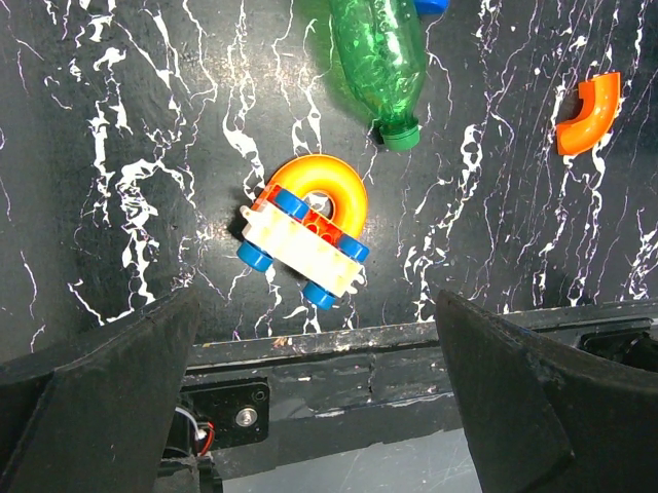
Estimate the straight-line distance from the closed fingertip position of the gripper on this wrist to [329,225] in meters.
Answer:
0.187

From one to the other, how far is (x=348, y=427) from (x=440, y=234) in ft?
0.750

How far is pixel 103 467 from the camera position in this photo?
3.32 inches

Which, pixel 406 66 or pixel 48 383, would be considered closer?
pixel 48 383

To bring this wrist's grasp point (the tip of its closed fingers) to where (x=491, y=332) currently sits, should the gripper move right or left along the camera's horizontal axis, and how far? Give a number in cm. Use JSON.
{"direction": "right", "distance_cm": 4.6}

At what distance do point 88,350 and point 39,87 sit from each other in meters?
0.262

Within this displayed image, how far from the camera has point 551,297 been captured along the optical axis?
1.562 ft

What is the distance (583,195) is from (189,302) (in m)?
0.462

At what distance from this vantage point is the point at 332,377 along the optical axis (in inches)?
16.28

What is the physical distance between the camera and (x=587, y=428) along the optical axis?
68mm

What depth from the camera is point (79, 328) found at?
1.041 ft

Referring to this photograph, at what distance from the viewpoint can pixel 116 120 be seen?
285 millimetres

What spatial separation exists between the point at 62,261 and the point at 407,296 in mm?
305

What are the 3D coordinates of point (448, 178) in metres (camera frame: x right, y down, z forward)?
(0.122, -0.068, 0.384)

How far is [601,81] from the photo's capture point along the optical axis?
1.283ft

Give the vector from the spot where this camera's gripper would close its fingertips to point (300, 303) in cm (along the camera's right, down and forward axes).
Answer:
(-1.7, 3.1, 22.4)

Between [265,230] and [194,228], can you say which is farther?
[194,228]

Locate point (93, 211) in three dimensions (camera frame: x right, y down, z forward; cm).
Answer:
(-16.9, -2.9, 29.6)

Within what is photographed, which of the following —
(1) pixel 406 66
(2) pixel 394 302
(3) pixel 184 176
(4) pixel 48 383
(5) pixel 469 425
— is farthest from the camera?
(2) pixel 394 302

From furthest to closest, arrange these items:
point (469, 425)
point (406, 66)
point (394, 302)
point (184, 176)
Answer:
point (394, 302)
point (184, 176)
point (406, 66)
point (469, 425)

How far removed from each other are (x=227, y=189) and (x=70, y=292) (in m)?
0.144

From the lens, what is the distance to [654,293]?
1.762 ft

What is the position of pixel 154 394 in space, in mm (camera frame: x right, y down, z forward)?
(-46, 40, 110)

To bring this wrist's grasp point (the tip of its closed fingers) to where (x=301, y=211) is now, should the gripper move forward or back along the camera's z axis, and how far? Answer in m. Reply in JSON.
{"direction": "forward", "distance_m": 0.147}

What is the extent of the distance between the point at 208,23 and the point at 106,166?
0.127 m

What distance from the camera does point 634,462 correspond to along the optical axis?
6.1cm
